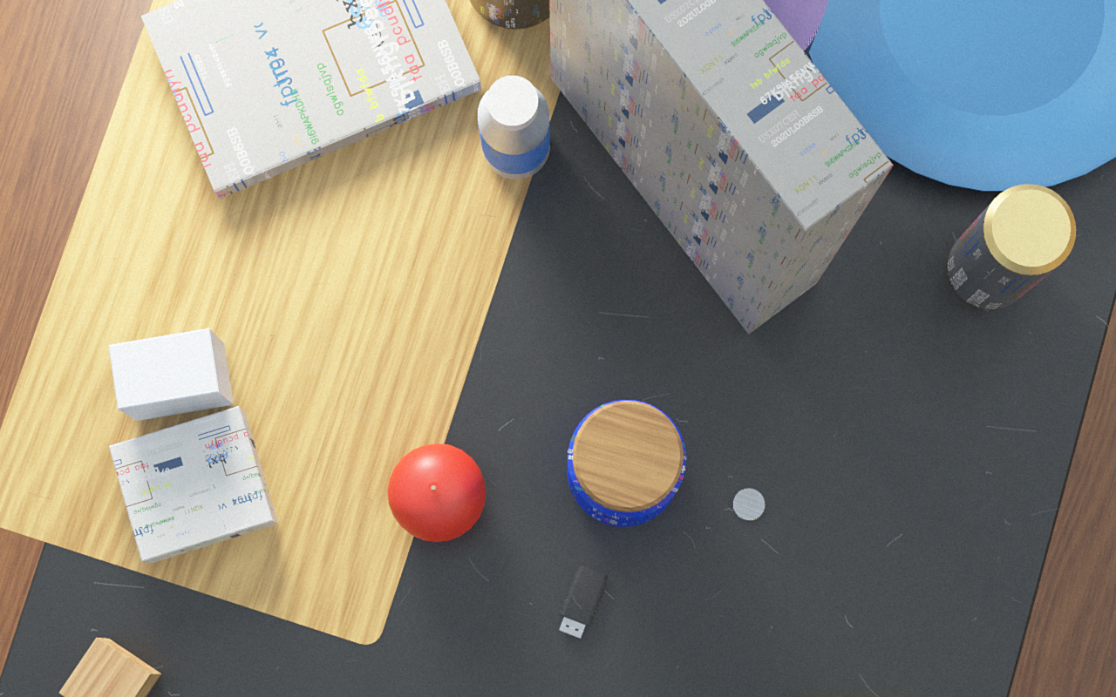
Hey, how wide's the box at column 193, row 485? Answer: The box at column 193, row 485 is roughly 0.09 meters across.
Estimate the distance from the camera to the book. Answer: From where the picture was taken, the book is about 1.46 meters away.
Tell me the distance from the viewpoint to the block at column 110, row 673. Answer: Measured from the camera, the block at column 110, row 673 is 1.39 meters away.
